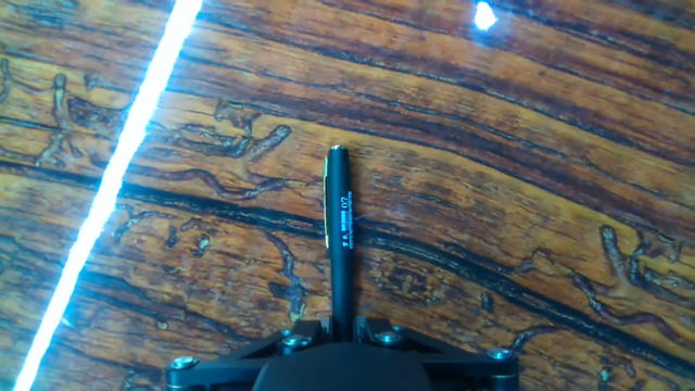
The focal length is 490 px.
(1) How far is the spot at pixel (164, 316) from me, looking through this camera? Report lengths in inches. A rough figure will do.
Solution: 11
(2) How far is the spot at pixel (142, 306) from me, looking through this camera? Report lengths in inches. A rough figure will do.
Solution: 11
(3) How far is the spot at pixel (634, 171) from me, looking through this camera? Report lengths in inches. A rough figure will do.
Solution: 10
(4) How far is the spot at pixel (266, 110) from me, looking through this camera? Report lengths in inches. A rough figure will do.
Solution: 11
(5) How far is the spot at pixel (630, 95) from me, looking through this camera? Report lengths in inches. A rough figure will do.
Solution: 10
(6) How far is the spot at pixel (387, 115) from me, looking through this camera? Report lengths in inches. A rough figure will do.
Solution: 10
